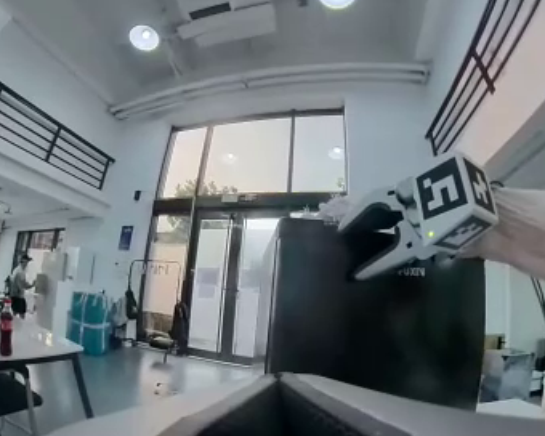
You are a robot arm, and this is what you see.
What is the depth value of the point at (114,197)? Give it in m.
That's 4.374 meters.
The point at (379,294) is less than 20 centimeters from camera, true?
no
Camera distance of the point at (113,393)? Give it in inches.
It's about 68.8 inches away.
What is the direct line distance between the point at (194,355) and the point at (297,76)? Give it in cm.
Around 502.7 centimeters.
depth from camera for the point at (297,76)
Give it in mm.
Maybe 4034 millimeters.
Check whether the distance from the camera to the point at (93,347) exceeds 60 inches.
yes
